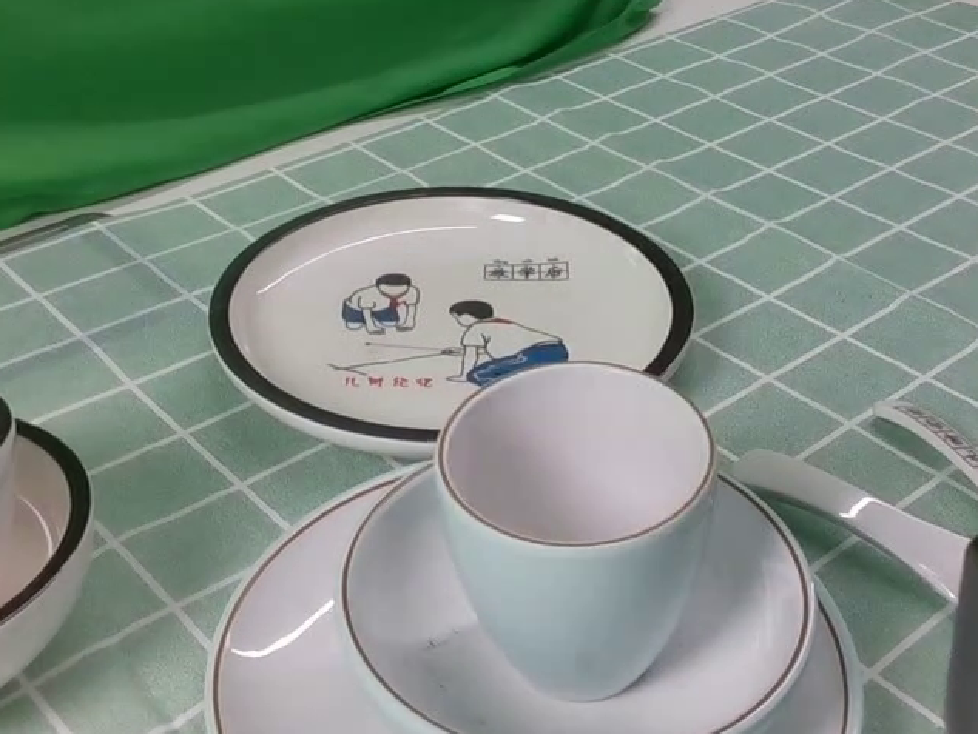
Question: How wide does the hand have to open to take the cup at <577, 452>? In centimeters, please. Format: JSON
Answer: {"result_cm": 6.6}

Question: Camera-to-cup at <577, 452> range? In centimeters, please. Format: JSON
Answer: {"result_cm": 38.7}

